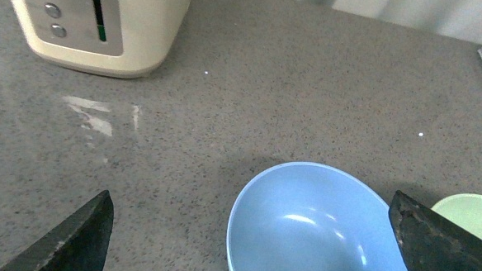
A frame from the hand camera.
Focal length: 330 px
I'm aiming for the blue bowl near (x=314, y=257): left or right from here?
Right.
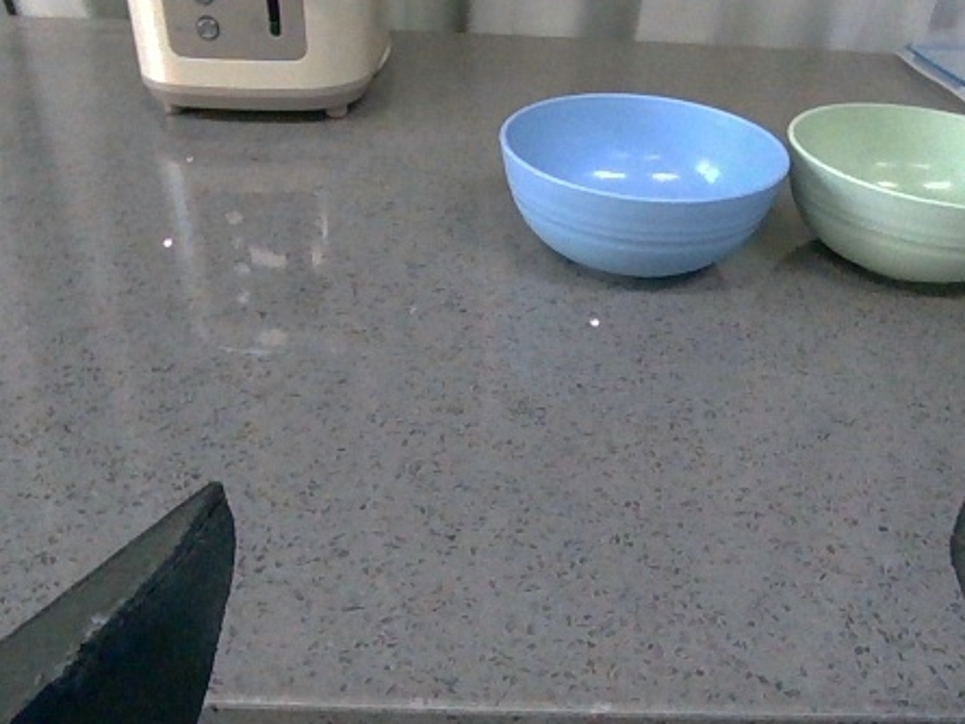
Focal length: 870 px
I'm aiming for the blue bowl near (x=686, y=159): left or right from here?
Right.
